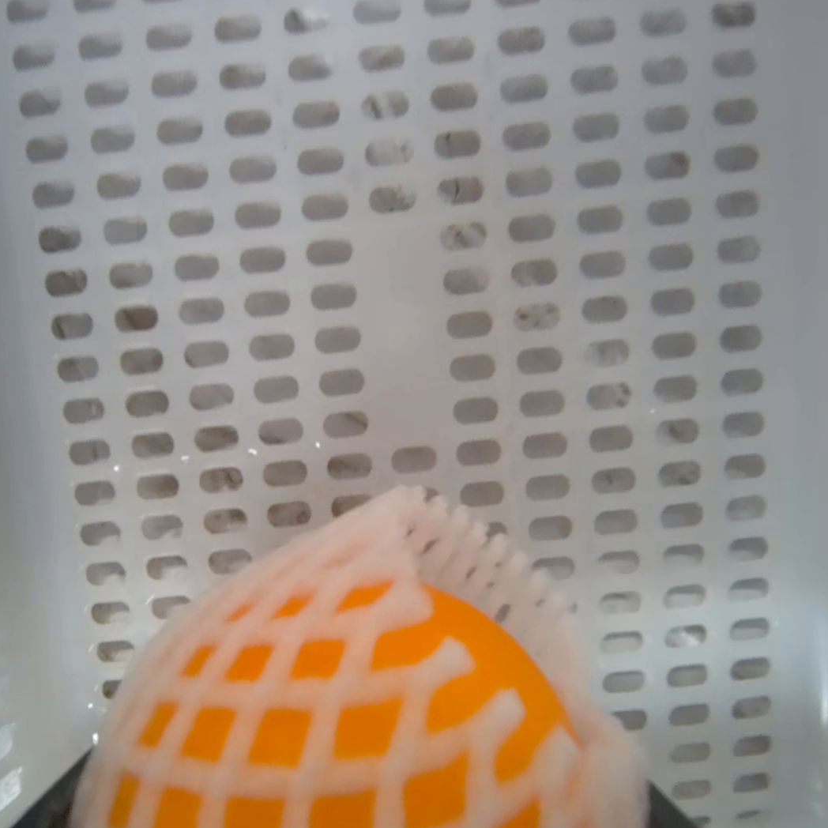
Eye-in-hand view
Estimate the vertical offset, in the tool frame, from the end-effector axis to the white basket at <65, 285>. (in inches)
Up by 2.7 inches.

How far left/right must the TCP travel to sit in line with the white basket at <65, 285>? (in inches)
Left by 2.7 inches.

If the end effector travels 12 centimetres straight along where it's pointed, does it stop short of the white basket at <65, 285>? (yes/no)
No.

